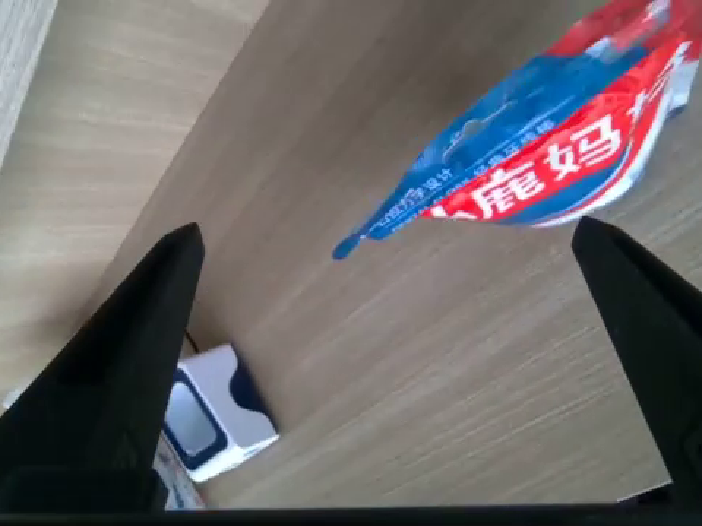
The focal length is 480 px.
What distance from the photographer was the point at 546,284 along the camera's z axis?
0.320 meters

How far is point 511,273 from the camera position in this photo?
1.089 feet

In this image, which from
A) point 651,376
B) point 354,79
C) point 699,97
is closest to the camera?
point 651,376

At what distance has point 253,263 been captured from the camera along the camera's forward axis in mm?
475

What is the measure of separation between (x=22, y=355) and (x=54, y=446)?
766 mm

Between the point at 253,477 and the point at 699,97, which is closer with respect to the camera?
the point at 699,97

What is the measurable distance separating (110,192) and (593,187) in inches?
18.24

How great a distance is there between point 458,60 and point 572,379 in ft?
0.766

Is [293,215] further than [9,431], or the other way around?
[293,215]

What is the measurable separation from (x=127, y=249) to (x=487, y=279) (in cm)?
46.0

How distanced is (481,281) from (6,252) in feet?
1.578

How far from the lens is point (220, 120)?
0.490 meters

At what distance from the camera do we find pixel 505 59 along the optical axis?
1.059ft

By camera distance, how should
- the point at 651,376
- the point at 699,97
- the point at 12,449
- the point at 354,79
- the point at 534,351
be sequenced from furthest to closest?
the point at 354,79 > the point at 534,351 > the point at 699,97 > the point at 651,376 > the point at 12,449

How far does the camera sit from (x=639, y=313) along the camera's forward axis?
0.318 feet

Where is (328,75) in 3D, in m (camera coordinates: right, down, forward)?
(-0.019, -0.161, 0.406)

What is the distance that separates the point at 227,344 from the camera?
1.615ft

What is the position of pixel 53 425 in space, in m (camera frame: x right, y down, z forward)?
(-0.045, 0.024, 0.071)

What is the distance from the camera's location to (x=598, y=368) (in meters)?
0.307

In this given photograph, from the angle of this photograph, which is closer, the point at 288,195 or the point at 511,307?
the point at 511,307

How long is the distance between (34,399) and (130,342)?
0.056ft

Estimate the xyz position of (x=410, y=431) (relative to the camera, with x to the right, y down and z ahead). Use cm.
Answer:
(4.8, 13.6, 38.7)

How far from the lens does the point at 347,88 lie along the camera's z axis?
0.396 m
